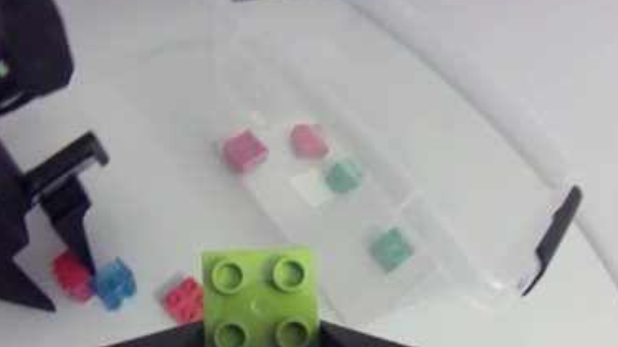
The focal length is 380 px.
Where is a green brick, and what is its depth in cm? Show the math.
Position in the image: (258, 281)
Edges: (203, 309), (317, 303)
Apparent size = √((317 - 203)² + (309 - 303)²) = 114 px
Actual size ≈ 3.0 cm
Distance from the camera = focal length × actual size / apparent size = 380 × 3.0 / 114 = 10.0 cm
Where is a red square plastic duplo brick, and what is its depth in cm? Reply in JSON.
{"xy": [180, 301], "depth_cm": 27.2}
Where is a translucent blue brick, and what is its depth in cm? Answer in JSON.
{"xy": [114, 281], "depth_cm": 25.8}
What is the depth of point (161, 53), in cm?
44.1
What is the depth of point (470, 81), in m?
0.268
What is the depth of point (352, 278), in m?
0.271
